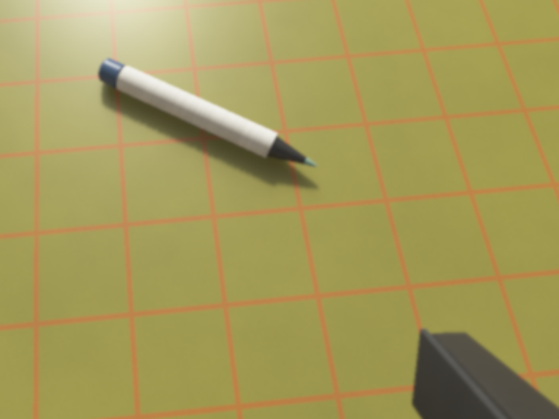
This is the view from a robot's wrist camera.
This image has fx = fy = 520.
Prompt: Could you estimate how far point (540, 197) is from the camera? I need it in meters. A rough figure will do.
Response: The z-distance from the camera to point (540, 197) is 0.21 m.

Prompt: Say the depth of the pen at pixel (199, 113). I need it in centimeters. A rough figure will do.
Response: In camera coordinates, the pen at pixel (199, 113) has a depth of 18 cm.

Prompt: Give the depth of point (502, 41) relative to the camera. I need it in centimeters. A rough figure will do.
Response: Seen from the camera, point (502, 41) lies at a depth of 23 cm.

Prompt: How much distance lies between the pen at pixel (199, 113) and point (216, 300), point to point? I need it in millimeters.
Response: The actual distance between the pen at pixel (199, 113) and point (216, 300) is close to 66 mm.

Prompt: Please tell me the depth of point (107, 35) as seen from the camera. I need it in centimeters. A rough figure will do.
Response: From where the picture was taken, point (107, 35) is about 20 cm away.

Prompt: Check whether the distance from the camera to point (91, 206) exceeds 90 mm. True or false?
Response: True

